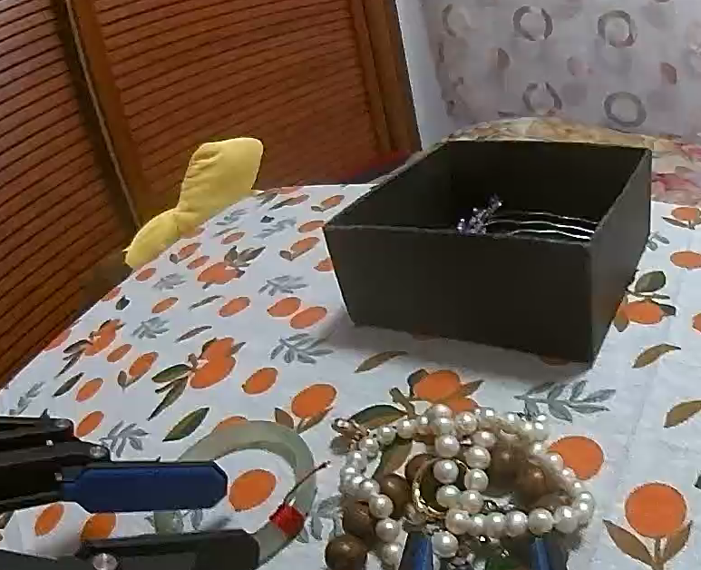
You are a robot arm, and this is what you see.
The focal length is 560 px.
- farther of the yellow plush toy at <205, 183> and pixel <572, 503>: the yellow plush toy at <205, 183>
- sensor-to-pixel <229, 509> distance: 0.205 m
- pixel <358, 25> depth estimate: 1.307 m
